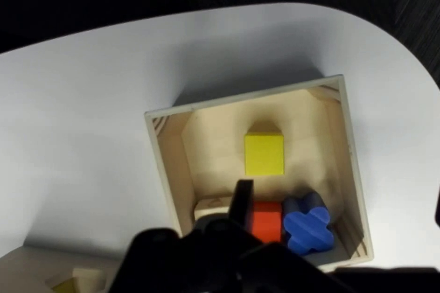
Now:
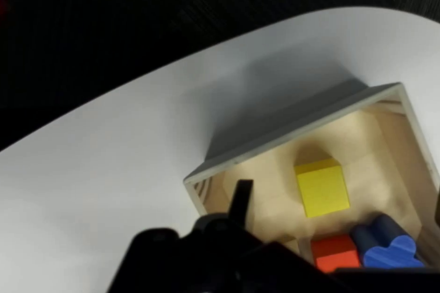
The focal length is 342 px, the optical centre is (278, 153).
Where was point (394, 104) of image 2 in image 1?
[333, 91]
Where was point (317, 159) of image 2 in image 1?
[269, 130]
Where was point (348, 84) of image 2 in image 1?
[310, 71]
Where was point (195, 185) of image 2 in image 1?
[154, 120]
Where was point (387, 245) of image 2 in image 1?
[306, 212]
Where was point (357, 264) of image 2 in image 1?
[279, 224]
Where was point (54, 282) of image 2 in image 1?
[12, 181]
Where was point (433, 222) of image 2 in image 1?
[350, 204]
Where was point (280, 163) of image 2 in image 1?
[237, 126]
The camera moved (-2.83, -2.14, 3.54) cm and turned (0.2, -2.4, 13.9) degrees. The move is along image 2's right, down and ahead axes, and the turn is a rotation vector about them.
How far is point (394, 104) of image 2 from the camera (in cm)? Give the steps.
In image 1: (333, 91)
Lens distortion: small
With the camera's turn undone = (333, 91) rotated by (-0.2, 2.4, -13.9) degrees = (331, 79)
Parallax in x = 331 − 394 = -63 px
Pixels from centre = 331 − 278 = 53 px
Depth = (focal length × move right − pixels from centre × move ahead) ÷ parallax = (342 × (-2.83) − 53 × 3.54) ÷ (-63) = (-967.86 − 187.62) ÷ (-63) = -1155.48 ÷ (-63) = 18.3 cm
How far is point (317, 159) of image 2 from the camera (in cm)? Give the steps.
In image 1: (269, 130)
Lens distortion: small
With the camera's turn undone = (269, 130) rotated by (-0.2, 2.4, -13.9) degrees = (278, 132)
Parallax in x = 278 − 317 = -39 px
Pixels from centre = 278 − 278 = 0 px
Depth = (focal length × move right − pixels from centre × move ahead) ÷ parallax = (342 × (-2.83) − 0 × 3.54) ÷ (-39) = (-967.86 − 0) ÷ (-39) = -967.86 ÷ (-39) = 24.8 cm
